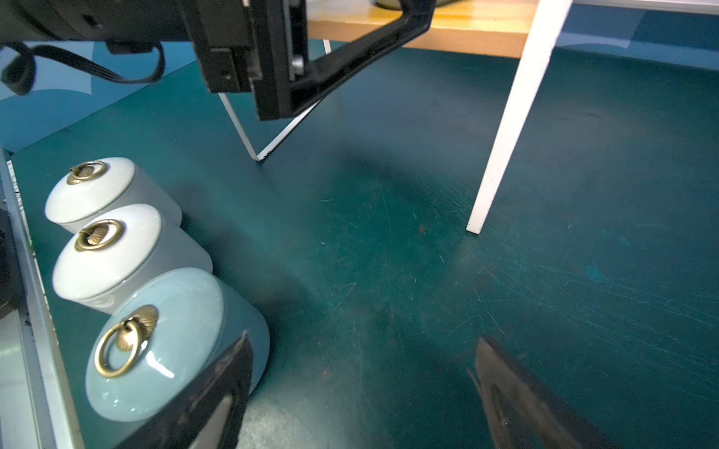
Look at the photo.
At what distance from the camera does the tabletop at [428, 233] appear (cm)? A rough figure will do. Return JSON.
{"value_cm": 26}
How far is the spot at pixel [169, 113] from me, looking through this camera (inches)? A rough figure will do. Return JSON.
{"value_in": 19}
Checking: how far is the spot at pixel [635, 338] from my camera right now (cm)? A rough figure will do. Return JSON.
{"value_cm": 19}
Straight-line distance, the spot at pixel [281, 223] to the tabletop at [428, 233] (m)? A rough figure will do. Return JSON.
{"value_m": 0.16}
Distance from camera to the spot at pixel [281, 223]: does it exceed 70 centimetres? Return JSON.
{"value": false}
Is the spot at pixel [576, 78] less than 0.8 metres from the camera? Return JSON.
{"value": true}
